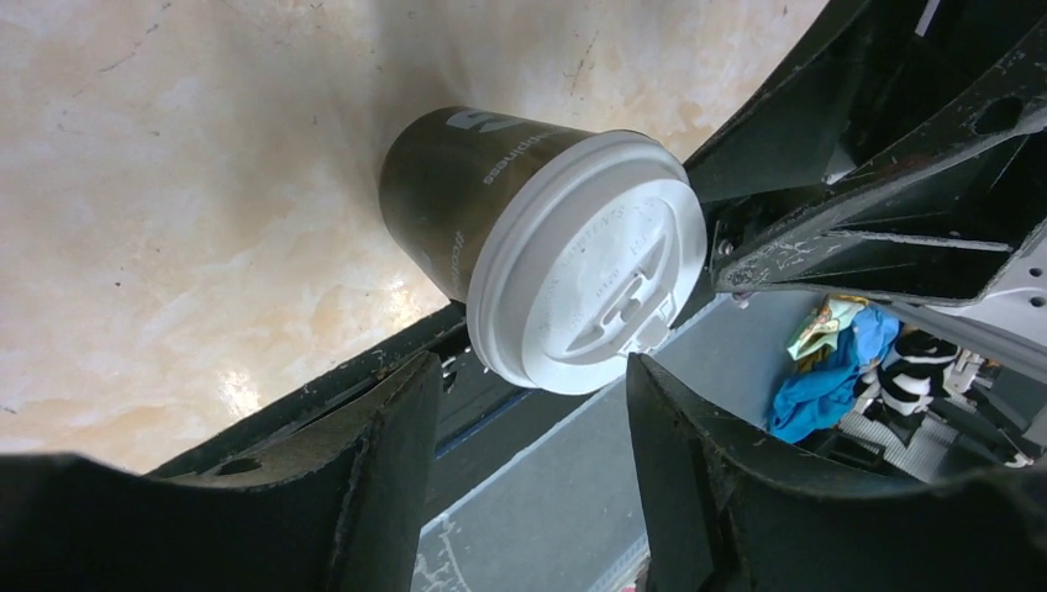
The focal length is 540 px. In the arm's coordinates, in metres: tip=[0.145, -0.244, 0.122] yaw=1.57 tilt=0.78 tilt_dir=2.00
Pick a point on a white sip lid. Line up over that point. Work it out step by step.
White sip lid: pixel (590, 259)
Going straight down, the gripper lands at: (515, 352)
Offset right in the image ≈ 0.026 m
Offset up in the image ≈ 0.022 m
Image right, in the arm's axes = (cos(yaw), sin(yaw)) = (cos(1.57), sin(1.57)) = (0.001, 1.000)
Image up, in the arm's axes = (-sin(yaw), cos(yaw)) = (-1.000, 0.001)
Move = offset right * image right + offset up * image up = 0.026 * (0.001, 1.000) + 0.022 * (-1.000, 0.001) = (-0.022, 0.026) m
Target = tip + move = (0.145, -0.244) + (-0.022, 0.026) = (0.123, -0.218) m
Distance to move = sqrt((-0.022)^2 + 0.026^2) = 0.034 m
Lined up already (within 0.02 m)? 0.034 >= 0.02, so no
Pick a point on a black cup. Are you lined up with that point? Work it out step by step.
Black cup: pixel (467, 154)
Going straight down, the gripper lands at: (515, 352)
Offset right in the image ≈ 0.022 m (as if seen from straight overhead; perspective puts the point's pixel left of the landing spot)
Offset up in the image ≈ 0.041 m
Image right, in the arm's axes = (cos(yaw), sin(yaw)) = (cos(1.57), sin(1.57)) = (0.001, 1.000)
Image up, in the arm's axes = (-sin(yaw), cos(yaw)) = (-1.000, 0.001)
Move = offset right * image right + offset up * image up = 0.022 * (0.001, 1.000) + 0.041 * (-1.000, 0.001) = (-0.041, 0.022) m
Target = tip + move = (0.145, -0.244) + (-0.041, 0.022) = (0.104, -0.222) m
Distance to move = sqrt((-0.041)^2 + 0.022^2) = 0.047 m
Lined up (within 0.02 m)? 0.047 >= 0.02, so no
